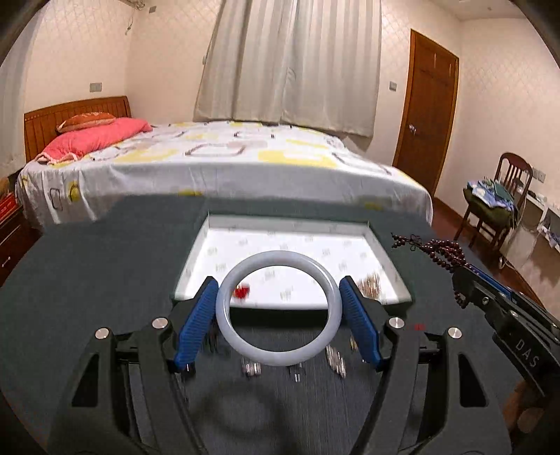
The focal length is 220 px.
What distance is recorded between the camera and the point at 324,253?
37.6cm

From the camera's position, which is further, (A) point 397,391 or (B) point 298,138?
(B) point 298,138

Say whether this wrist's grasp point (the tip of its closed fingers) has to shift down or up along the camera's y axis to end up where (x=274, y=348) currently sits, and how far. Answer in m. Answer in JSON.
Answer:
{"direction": "down", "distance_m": 0.104}

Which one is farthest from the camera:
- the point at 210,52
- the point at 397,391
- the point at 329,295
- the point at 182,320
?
the point at 210,52

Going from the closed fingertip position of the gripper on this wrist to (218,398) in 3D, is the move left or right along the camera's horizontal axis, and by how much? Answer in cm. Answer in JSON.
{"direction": "left", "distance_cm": 6.0}

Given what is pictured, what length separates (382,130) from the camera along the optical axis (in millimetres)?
1879

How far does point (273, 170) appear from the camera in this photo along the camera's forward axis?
603 mm

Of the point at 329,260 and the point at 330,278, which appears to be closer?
the point at 330,278

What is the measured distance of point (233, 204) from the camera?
1.829ft

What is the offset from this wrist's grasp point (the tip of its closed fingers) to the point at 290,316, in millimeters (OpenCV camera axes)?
(13, 73, 109)

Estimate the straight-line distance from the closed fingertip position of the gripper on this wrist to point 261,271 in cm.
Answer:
19.8

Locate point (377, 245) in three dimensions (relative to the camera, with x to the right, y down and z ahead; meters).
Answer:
(0.186, 0.037, 0.381)

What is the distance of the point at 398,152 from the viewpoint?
6.508 ft

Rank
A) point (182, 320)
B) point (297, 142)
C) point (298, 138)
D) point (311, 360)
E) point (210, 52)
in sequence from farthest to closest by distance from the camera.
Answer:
point (210, 52) > point (298, 138) > point (297, 142) > point (311, 360) > point (182, 320)

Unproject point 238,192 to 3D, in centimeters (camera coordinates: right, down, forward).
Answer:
(-11.9, -9.7, 61.0)

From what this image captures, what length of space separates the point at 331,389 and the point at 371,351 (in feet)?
0.56

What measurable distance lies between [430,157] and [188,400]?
111.54 inches

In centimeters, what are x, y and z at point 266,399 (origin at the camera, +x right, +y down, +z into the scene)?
(-1.3, 17.2, 16.3)

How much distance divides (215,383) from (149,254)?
247 millimetres

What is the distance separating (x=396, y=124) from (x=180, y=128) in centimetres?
204.7

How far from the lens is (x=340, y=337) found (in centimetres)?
23.4

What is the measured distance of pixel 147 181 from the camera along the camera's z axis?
58.3 centimetres

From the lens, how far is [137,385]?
14.2cm

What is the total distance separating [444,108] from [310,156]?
2.36m

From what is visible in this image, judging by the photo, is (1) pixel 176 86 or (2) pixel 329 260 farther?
(1) pixel 176 86

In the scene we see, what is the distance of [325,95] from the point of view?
1635 millimetres

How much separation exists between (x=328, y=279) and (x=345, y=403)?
0.541ft
